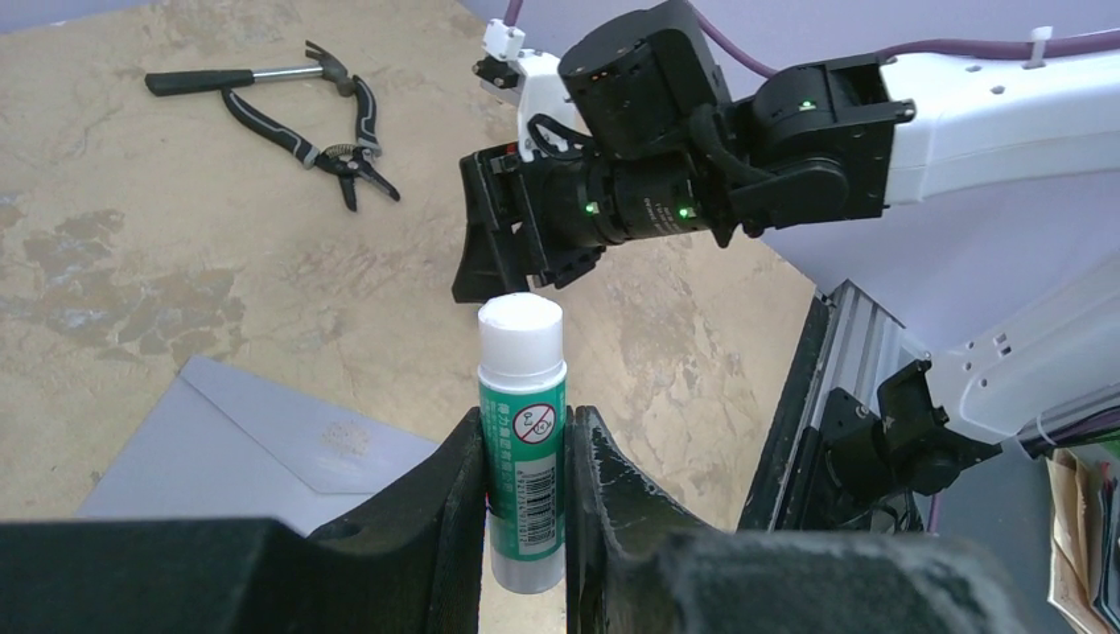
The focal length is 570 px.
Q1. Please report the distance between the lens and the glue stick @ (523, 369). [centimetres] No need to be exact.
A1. From the viewpoint of this photo, the glue stick @ (523, 369) is 12 centimetres away.

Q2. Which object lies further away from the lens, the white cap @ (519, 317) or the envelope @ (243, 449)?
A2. Of the white cap @ (519, 317) and the envelope @ (243, 449), the camera is farther from the envelope.

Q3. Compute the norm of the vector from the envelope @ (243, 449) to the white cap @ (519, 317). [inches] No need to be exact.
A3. The white cap @ (519, 317) lies at a distance from the envelope @ (243, 449) of about 12 inches.

